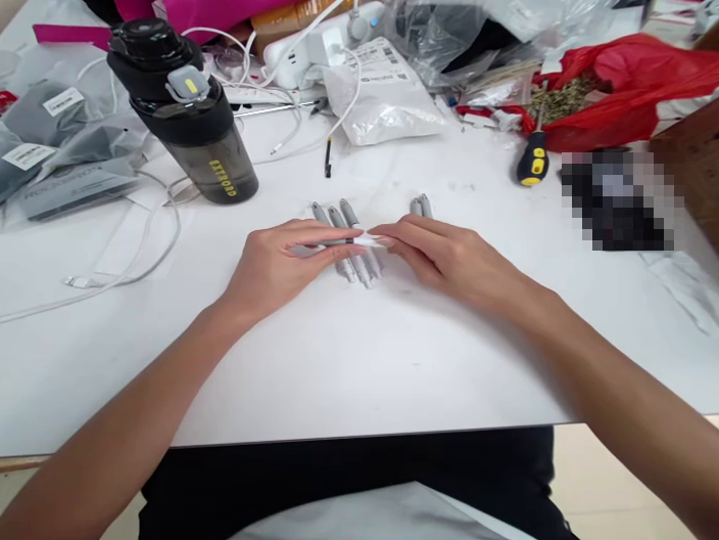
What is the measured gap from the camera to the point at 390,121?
1.355 feet

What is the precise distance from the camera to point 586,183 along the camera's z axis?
0.445 m

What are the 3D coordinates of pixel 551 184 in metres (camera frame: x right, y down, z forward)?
(0.260, -0.157, 0.462)

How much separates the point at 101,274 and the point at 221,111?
270mm

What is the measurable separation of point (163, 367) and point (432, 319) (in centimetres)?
26.1

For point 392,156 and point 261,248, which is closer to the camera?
point 261,248

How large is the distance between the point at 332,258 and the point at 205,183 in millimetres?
205

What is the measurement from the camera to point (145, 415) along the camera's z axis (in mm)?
247

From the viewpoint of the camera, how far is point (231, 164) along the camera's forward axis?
340 mm

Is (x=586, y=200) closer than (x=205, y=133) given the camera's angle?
No

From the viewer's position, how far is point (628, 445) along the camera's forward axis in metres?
0.296

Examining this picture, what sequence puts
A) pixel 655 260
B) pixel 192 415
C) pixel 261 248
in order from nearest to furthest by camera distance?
1. pixel 261 248
2. pixel 192 415
3. pixel 655 260

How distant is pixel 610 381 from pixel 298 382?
26.6 centimetres

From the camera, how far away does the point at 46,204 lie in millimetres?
346

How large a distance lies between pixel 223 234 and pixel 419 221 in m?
0.237

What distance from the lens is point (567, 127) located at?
445mm

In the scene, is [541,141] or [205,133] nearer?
[205,133]

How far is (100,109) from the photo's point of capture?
0.369 metres

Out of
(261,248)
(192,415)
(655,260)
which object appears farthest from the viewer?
(655,260)

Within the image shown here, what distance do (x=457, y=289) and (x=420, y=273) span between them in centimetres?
3.6

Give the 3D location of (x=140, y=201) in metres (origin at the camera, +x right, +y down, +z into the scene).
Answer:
(-0.284, -0.116, 0.378)

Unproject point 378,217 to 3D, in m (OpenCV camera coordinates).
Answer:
(0.022, -0.088, 0.402)

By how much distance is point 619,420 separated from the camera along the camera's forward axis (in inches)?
11.54
